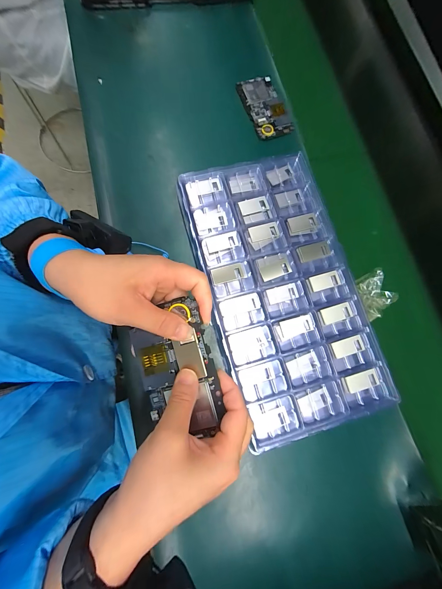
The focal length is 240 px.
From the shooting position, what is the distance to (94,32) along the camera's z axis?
0.47 meters

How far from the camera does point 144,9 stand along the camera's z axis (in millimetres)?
458

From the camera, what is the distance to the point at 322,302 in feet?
1.12

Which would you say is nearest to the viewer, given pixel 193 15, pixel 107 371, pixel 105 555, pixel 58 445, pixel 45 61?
pixel 105 555

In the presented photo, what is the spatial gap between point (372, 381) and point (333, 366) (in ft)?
0.18

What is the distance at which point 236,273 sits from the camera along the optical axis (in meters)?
0.34

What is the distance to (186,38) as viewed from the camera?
1.550 feet

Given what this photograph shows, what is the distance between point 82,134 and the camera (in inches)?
45.10

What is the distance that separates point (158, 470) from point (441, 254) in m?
0.77

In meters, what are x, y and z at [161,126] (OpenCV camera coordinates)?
(-0.152, -0.431, 0.617)

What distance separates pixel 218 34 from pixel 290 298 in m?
0.55

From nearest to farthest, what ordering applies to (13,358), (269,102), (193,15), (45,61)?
1. (13,358)
2. (269,102)
3. (193,15)
4. (45,61)

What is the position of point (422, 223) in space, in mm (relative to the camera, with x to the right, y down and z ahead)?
(509, -181, 609)

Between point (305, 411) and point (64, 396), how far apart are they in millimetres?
277

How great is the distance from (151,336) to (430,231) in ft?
2.43

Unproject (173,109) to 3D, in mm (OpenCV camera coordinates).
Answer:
(-115, -449, 584)

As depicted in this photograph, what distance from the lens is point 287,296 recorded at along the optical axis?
0.34m

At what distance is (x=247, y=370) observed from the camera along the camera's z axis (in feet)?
1.03

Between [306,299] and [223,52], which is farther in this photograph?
[223,52]

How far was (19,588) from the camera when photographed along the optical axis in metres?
0.15

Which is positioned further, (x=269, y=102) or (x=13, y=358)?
(x=269, y=102)

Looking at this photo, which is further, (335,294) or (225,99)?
(225,99)

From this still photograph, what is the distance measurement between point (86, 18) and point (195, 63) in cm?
21.3
